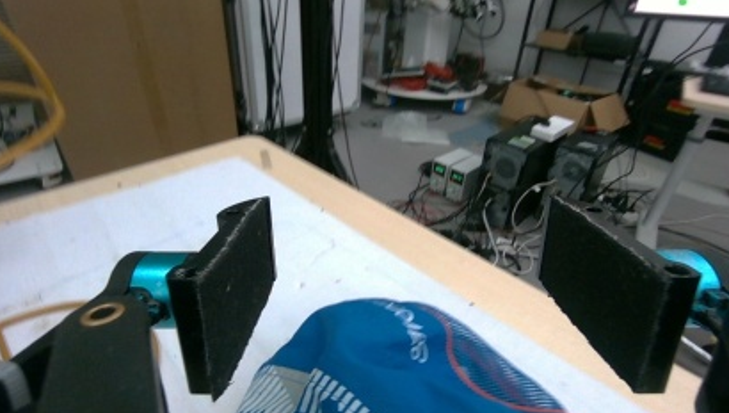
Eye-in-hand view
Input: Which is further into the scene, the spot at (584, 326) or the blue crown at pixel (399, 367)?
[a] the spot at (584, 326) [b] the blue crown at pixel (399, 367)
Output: [b] the blue crown at pixel (399, 367)
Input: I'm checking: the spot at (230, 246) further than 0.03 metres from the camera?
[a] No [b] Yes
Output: [b] Yes
